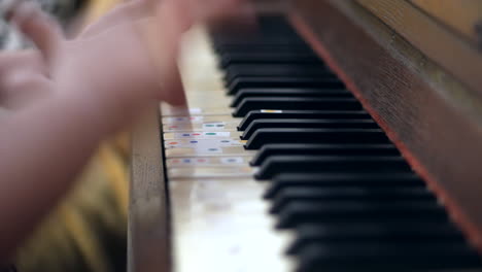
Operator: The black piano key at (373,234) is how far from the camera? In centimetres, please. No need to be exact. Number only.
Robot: 50
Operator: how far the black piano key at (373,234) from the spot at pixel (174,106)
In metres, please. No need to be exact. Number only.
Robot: 0.24
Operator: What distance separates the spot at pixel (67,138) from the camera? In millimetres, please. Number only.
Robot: 576
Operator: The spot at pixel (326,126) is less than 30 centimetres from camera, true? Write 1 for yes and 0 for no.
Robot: 0
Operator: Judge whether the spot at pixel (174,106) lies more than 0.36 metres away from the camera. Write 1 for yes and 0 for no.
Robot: 1
